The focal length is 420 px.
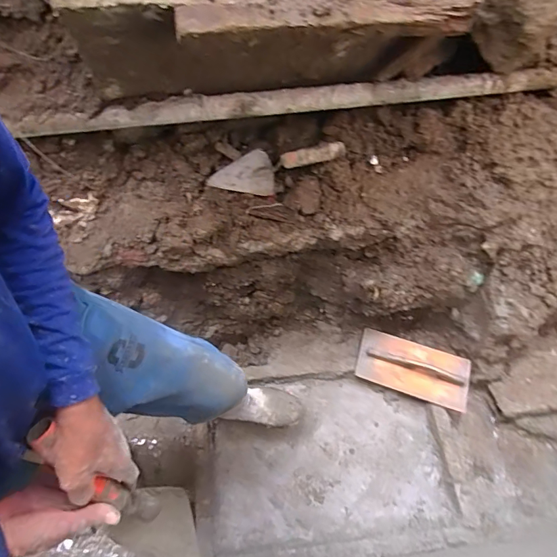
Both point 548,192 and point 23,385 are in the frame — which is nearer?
point 23,385

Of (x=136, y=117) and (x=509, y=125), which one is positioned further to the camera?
(x=509, y=125)

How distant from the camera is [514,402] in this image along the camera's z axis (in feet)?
4.13

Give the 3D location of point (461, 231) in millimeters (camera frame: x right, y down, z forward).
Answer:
(460, -119, 1053)

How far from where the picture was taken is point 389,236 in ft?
3.48

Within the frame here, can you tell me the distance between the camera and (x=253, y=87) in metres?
0.85

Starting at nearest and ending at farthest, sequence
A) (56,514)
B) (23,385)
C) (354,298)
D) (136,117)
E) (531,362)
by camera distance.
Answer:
(23,385)
(56,514)
(136,117)
(354,298)
(531,362)

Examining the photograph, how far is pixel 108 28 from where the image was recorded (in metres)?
0.56

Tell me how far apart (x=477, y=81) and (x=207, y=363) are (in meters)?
0.80

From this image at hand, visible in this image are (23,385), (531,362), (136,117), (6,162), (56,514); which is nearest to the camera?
(6,162)

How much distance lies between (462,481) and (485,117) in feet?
3.06

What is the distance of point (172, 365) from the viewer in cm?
63.6

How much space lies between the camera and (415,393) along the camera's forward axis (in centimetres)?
121.9

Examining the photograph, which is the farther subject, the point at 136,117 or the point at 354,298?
the point at 354,298

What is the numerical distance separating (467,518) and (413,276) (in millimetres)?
633

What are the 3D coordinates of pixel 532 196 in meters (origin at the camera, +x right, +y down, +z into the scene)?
(0.614, -0.200, 1.010)

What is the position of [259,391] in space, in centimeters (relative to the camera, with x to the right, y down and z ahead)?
(-5.0, 30.6, 115.0)

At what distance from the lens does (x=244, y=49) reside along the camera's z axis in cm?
71.1

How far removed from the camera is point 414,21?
581 millimetres

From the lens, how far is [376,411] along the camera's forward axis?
1.26 metres

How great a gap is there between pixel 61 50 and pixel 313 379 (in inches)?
40.74

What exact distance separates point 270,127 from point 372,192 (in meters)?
0.29
